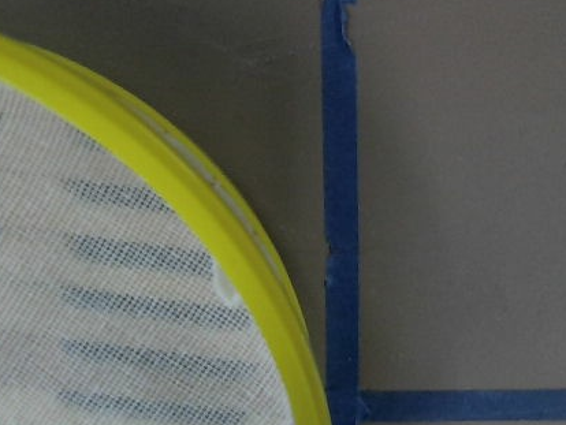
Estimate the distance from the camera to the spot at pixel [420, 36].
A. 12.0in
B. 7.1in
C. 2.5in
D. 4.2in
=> B
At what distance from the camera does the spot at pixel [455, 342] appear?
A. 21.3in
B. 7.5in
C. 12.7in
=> B
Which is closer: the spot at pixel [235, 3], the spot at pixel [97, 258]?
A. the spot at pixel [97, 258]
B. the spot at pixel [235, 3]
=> A
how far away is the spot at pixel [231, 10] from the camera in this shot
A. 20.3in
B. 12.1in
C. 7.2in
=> C
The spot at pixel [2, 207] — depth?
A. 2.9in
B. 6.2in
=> B
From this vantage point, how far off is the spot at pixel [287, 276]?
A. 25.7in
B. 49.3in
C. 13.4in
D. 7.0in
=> D
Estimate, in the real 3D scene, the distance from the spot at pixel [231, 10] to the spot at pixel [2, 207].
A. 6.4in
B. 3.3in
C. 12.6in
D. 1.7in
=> B
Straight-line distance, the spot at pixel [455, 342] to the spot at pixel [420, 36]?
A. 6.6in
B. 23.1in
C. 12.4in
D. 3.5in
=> D
